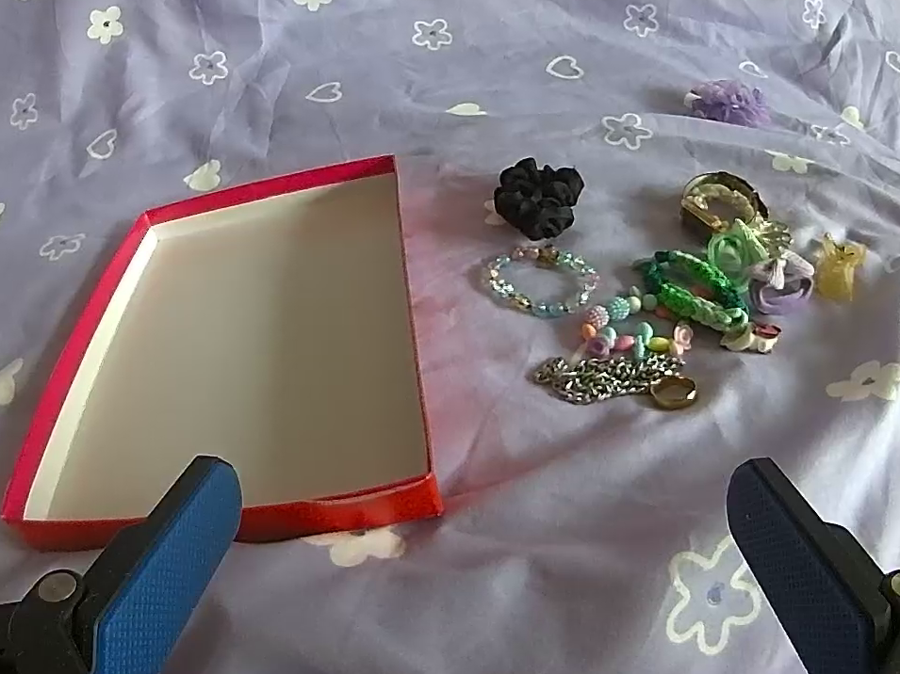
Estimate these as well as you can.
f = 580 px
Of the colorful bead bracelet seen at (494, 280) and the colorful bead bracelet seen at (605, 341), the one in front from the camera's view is the colorful bead bracelet seen at (605, 341).
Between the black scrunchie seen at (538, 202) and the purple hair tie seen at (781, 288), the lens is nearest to the purple hair tie.
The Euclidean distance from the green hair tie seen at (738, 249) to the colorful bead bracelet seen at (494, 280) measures 15 cm.
